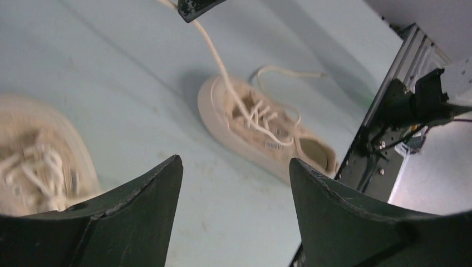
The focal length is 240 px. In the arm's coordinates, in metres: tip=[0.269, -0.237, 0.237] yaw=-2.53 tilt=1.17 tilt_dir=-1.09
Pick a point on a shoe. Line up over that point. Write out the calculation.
Shoe: at (269, 147)
Spot straight below the gripper: (189, 183)
Offset right in the picture ~ 0.109 m
Offset up in the picture ~ 0.052 m
Picture right, in the arm's axes = (cos(yaw), sin(yaw)) = (cos(-2.53), sin(-2.53)) = (-0.819, -0.574)
Picture up, in the arm's axes = (-sin(yaw), cos(yaw)) = (0.574, -0.819)
Move = offset right * picture right + offset up * picture up = 0.109 * (-0.819, -0.574) + 0.052 * (0.574, -0.819) = (-0.059, -0.105) m
Goal = tip + move = (0.269, -0.237) + (-0.059, -0.105) = (0.210, -0.342) m
Distance to move = sqrt((-0.059)**2 + (-0.105)**2) = 0.120 m
Lined up before the move (within 0.02 m)? 0.120 >= 0.02, so no
